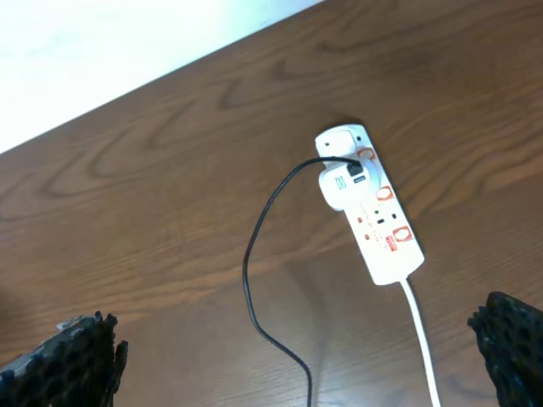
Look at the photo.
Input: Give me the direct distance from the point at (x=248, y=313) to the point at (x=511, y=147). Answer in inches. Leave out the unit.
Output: 15.8
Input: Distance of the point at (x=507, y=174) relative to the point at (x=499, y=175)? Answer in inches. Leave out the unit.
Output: 0.4
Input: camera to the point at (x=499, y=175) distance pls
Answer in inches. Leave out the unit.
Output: 17.6
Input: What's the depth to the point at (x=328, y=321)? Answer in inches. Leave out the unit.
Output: 18.2
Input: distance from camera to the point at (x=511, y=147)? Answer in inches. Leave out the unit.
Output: 17.7
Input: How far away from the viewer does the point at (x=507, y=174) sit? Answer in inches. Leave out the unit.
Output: 17.5
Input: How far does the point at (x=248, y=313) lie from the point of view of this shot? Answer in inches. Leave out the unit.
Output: 19.3
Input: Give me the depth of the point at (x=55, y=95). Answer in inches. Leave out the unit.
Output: 22.4
